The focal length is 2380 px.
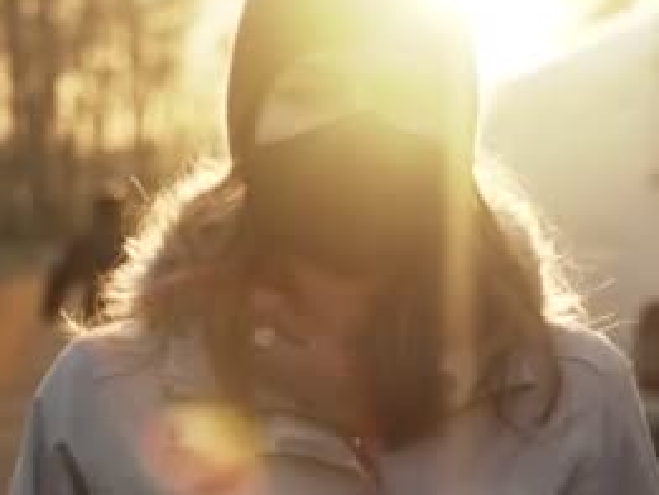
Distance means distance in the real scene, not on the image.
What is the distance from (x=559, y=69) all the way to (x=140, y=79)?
58011mm

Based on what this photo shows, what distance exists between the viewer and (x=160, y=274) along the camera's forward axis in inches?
97.9

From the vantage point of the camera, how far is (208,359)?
2.37m

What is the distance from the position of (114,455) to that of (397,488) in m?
0.28

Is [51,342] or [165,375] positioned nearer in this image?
[165,375]

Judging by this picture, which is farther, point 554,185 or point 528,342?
point 554,185

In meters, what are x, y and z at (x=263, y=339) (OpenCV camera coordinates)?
(-0.07, 0.09, 2.39)

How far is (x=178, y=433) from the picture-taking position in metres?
2.34

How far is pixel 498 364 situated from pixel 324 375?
0.58 ft

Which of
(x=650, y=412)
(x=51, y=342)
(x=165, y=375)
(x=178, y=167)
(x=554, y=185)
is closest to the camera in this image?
(x=165, y=375)

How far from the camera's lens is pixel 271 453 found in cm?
232

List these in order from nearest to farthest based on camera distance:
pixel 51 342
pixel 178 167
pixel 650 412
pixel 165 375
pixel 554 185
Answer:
pixel 165 375, pixel 178 167, pixel 650 412, pixel 554 185, pixel 51 342

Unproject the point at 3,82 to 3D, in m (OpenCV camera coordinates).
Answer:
(-8.73, -4.43, 63.99)

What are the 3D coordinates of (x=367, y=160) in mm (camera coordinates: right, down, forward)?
(38, -88, 2404)

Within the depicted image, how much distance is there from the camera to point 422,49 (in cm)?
245

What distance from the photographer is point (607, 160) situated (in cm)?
1059

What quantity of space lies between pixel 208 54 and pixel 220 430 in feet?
202

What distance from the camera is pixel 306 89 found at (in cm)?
245

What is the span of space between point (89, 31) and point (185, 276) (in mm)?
64309

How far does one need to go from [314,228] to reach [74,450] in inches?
13.0

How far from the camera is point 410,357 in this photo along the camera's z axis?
2360 millimetres

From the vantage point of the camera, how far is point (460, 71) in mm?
2480
